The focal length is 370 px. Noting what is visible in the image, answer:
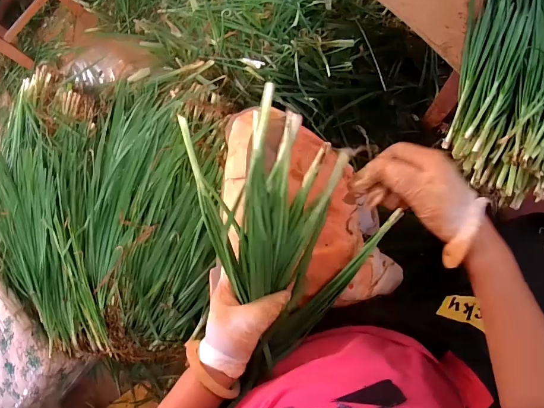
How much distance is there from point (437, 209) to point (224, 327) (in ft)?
0.728

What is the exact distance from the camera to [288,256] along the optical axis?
0.359 meters

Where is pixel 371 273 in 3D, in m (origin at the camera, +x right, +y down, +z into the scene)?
(0.136, 0.091, 0.474)

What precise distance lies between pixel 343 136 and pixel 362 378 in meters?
0.578

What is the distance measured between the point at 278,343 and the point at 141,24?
2.757 ft

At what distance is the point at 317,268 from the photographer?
433 millimetres

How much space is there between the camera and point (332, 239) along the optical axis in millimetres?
457

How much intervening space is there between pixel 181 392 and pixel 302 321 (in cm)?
15.6

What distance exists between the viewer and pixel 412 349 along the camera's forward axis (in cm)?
36.9

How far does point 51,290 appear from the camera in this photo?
0.671 m

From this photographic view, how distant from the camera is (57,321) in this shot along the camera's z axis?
677 mm

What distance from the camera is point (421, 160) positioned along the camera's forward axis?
11.90 inches

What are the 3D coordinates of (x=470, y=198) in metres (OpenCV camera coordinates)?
(0.174, -0.007, 0.284)

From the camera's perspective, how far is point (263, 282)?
1.171 feet

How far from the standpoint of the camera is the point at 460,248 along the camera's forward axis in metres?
0.274

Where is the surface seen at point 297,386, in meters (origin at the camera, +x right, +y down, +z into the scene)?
(0.030, 0.167, 0.309)
